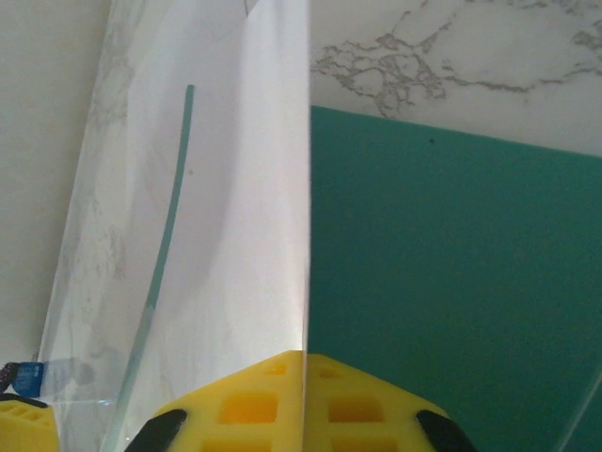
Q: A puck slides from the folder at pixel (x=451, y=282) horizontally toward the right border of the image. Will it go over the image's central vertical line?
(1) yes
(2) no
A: 2
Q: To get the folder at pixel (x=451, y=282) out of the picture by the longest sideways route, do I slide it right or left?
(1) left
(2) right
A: 1
